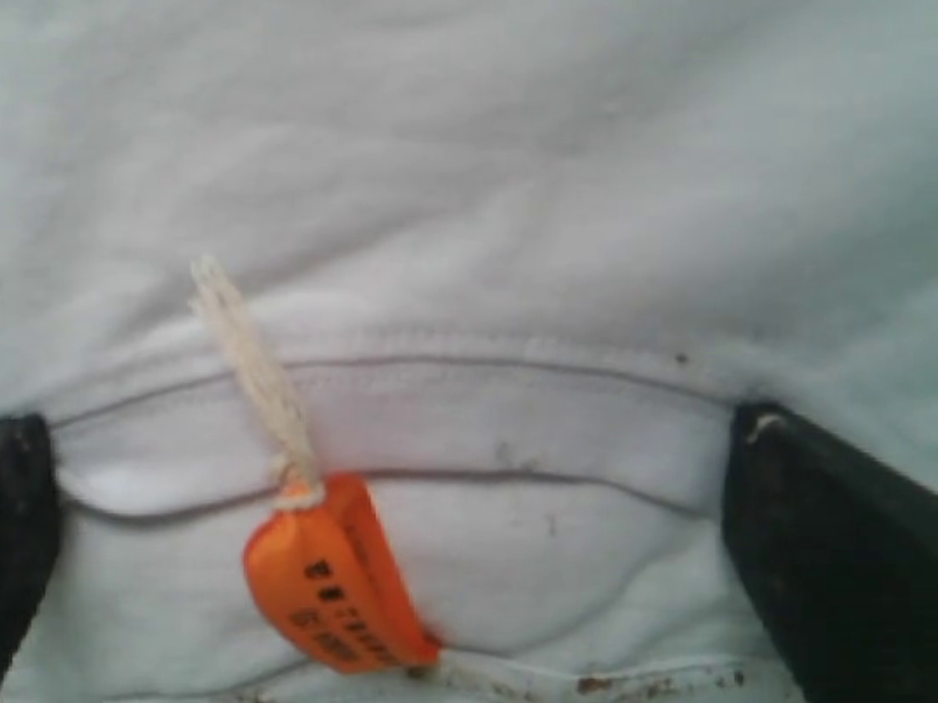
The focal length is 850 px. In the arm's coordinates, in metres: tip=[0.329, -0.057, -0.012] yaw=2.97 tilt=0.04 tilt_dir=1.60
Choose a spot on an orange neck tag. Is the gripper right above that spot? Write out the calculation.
Orange neck tag: at (338, 573)
Spot straight below the gripper: (390, 475)
Gap right in the image: about -0.006 m
Gap up in the image: about 0.002 m
Image right, in the arm's axes = (cos(yaw), sin(yaw)) = (cos(2.97), sin(2.97)) = (-0.985, 0.171)
Image up, in the arm's axes = (-sin(yaw), cos(yaw)) = (-0.171, -0.985)
Move = gap right * image right + gap up * image up = -0.006 * (-0.985, 0.171) + 0.002 * (-0.171, -0.985) = (0.006, -0.003) m
Goal = tip + move = (0.329, -0.057) + (0.006, -0.003) = (0.335, -0.060) m
Length of the move = sqrt(0.006^2 + (-0.003)^2) = 0.007 m
Lined up (within 0.02 m)? 0.007 < 0.02, so yes
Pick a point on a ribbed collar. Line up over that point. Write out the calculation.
Ribbed collar: at (434, 409)
Spot straight below the gripper: (390, 475)
Gap right in the image: about 0.006 m
Gap up in the image: about 0.008 m
Image right, in the arm's axes = (cos(yaw), sin(yaw)) = (cos(2.97), sin(2.97)) = (-0.985, 0.171)
Image up, in the arm's axes = (-sin(yaw), cos(yaw)) = (-0.171, -0.985)
Move = gap right * image right + gap up * image up = 0.006 * (-0.985, 0.171) + 0.008 * (-0.171, -0.985) = (-0.007, -0.007) m
Goal = tip + move = (0.329, -0.057) + (-0.007, -0.007) = (0.322, -0.064) m
Length of the move = sqrt((-0.007)^2 + (-0.007)^2) = 0.010 m
Lined up before the move (within 0.02 m)? 0.010 < 0.02, so yes
